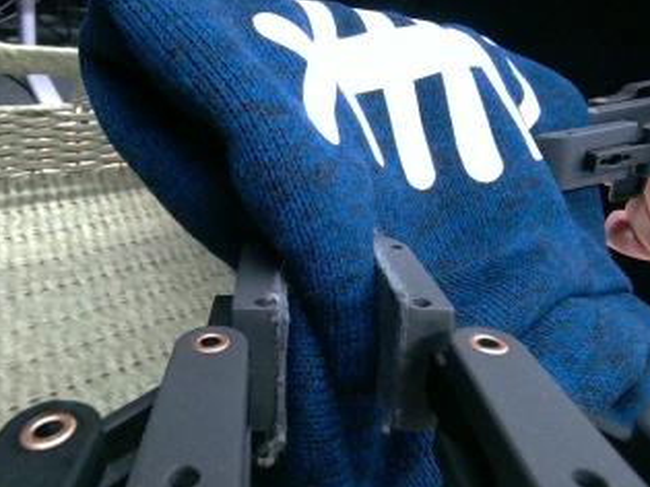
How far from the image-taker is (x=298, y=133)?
0.279ft

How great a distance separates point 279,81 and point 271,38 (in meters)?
0.02

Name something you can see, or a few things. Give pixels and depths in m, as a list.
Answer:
- blue fabric [421, 203]: 0.133 m

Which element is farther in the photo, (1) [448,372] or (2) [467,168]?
(2) [467,168]

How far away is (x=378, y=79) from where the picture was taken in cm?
13.7

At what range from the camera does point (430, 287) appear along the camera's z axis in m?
0.08

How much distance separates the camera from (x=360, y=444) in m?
0.09

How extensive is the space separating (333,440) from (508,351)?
3.8 centimetres

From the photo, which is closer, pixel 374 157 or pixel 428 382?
pixel 428 382

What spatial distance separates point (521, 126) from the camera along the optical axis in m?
0.17

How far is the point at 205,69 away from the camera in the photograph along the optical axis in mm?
79

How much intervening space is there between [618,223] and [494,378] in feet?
0.81

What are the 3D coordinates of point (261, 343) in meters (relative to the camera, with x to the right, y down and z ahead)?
(-0.011, 0.017, 0.076)

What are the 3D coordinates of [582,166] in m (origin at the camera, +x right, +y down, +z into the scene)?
(0.105, -0.032, 0.193)

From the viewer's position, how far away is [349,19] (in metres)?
0.14

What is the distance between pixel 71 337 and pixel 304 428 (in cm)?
25.6

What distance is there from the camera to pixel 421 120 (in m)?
0.14
